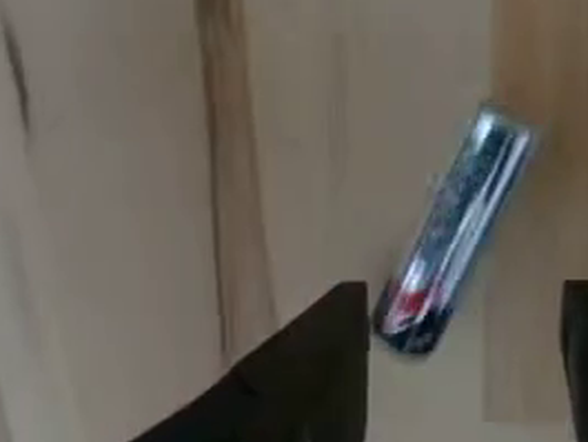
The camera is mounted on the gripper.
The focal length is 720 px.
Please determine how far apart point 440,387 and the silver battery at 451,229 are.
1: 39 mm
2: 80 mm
1
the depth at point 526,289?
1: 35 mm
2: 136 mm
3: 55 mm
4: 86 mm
2
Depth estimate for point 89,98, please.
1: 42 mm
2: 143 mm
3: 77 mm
2
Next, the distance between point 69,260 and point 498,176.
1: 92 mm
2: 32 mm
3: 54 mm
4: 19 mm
1
